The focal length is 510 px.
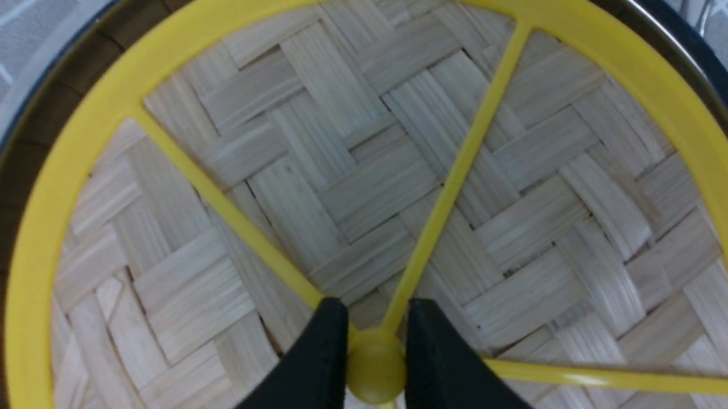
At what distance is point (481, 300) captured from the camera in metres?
0.127

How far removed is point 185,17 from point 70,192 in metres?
0.057

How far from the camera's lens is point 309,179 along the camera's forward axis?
0.415 ft

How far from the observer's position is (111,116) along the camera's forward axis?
133 mm

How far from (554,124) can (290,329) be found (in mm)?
86

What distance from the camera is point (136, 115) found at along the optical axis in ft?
0.436

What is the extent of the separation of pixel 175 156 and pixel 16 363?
0.197ft

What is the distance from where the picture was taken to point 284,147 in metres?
0.132

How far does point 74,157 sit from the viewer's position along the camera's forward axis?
0.129m

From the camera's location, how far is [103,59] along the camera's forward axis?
0.489 ft

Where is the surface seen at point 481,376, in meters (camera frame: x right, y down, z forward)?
(0.019, 0.027, 0.083)

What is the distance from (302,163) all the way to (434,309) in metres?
0.049

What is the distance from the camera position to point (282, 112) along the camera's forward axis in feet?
0.452

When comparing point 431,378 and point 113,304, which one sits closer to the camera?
point 431,378

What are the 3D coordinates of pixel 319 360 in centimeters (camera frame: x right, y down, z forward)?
(-0.8, 2.5, 8.7)

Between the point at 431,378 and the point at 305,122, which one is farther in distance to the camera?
the point at 305,122

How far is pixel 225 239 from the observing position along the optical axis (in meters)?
0.125

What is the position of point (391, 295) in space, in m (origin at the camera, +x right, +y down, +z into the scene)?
(0.006, 0.021, 0.127)

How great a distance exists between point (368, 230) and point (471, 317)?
3.3cm
